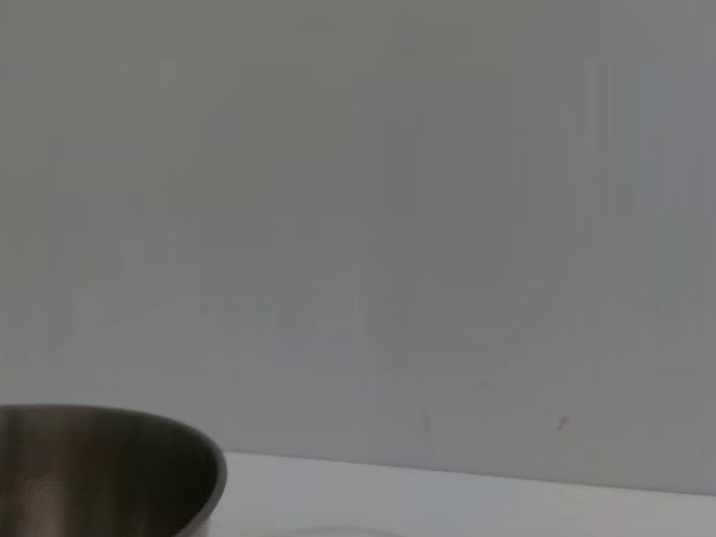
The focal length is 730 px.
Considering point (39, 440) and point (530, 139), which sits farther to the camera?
point (530, 139)

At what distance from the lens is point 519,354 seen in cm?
43.1

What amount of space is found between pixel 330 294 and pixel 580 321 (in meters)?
0.150

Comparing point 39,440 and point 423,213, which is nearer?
point 39,440

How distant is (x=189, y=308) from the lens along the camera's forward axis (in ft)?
1.578

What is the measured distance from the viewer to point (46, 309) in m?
0.508

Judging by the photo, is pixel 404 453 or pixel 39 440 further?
pixel 404 453

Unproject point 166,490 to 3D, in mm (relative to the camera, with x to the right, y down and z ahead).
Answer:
(-73, 85, 279)

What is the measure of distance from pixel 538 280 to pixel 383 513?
0.520 feet

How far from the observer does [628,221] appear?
1.322ft

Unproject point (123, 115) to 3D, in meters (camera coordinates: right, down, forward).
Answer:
(-0.149, -0.097, 0.467)

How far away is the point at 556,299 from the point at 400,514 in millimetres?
150

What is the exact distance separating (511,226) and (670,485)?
0.575ft

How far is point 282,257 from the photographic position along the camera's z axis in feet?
1.501

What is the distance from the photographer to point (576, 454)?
432mm

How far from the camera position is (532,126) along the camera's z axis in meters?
0.406

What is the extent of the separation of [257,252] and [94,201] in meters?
0.117

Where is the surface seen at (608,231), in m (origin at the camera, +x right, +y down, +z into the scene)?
(0.139, -0.021, 0.406)

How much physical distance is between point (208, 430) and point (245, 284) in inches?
4.21

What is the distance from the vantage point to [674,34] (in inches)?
14.98

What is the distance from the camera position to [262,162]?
17.70 inches
